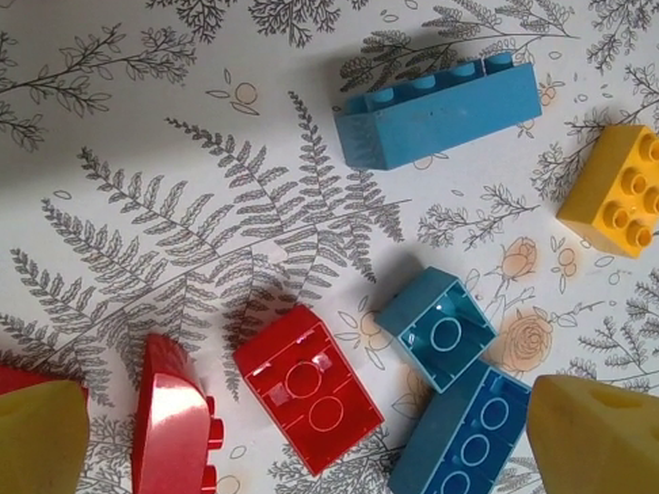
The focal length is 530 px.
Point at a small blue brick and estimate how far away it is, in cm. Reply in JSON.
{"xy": [438, 326], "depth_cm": 19.9}
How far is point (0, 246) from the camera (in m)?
0.16
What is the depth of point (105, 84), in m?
0.17
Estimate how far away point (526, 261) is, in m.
0.23
